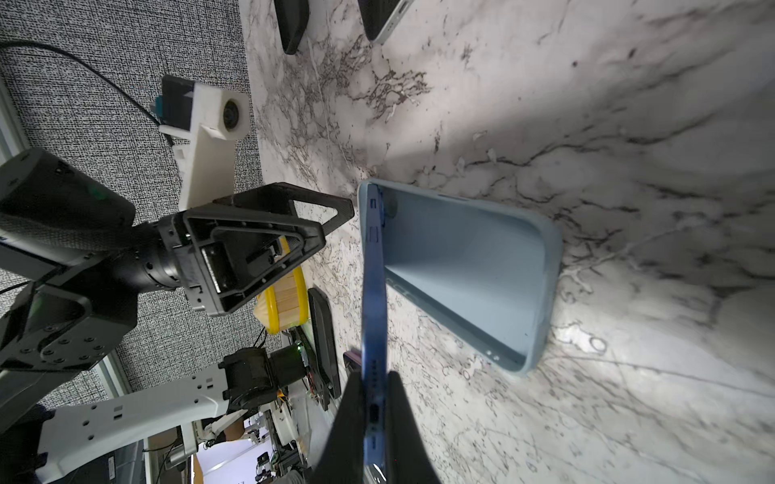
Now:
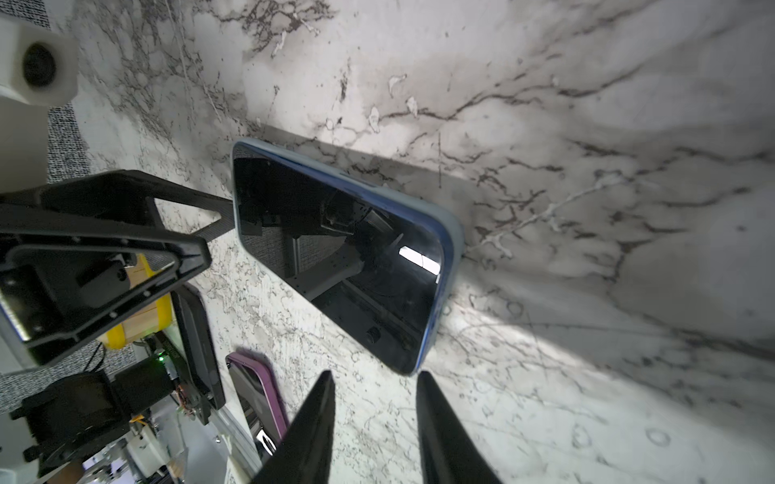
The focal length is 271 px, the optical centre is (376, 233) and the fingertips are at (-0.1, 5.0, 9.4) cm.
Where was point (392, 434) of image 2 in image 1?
[479, 455]
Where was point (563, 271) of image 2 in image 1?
[648, 311]
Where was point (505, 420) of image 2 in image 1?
[596, 464]
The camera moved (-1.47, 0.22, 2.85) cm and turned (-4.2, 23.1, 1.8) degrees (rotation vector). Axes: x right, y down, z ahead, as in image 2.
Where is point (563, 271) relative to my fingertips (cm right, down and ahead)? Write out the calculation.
Same point in image 1: (648, 311)
Lens distortion: small
With the camera's turn undone = (648, 311) rotated by (4.2, -23.1, -1.8) degrees = (485, 269)
Disparity in x = 485 - 563 = -78 px
Pixels from centre = 485 - 376 = 109 px
Depth = (focal length × move right - pixels from centre × move ahead) / disparity = (271 × (-1.47) - 109 × 2.85) / (-78) = (-398.37 - 310.65) / (-78) = -709.02 / (-78) = 9.1 cm
Right of the camera = (x - centre x) × depth / focal length = (563 - 376) × 9.1 / 271 = 6.3 cm
Down from the camera = (y - centre y) × depth / focal length = (271 - 233) × 9.1 / 271 = 1.3 cm
Offset = (right, down, depth) - fingertips = (6.3, 1.3, 9.1) - (-0.1, 5.0, 9.4) = (6.4, -3.7, -0.3) cm
Between the fingers? no
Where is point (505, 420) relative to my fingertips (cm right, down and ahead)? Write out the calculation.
Same point in image 1: (596, 464)
Lens distortion: small
With the camera's turn undone = (596, 464) rotated by (4.2, -23.1, -1.8) degrees = (452, 389)
Disparity in x = 452 - 505 = -53 px
Pixels from centre = 452 - 376 = 76 px
Depth = (focal length × move right - pixels from centre × move ahead) / disparity = (271 × (-1.47) - 76 × 2.85) / (-53) = (-398.37 - 216.6) / (-53) = -614.97 / (-53) = 11.6 cm
Right of the camera ≈ 5.5 cm
Down from the camera ≈ 7.5 cm
Offset = (right, down, depth) - fingertips = (5.5, 7.5, 11.6) - (-0.1, 5.0, 9.4) = (5.6, 2.5, 2.2) cm
Between the fingers? no
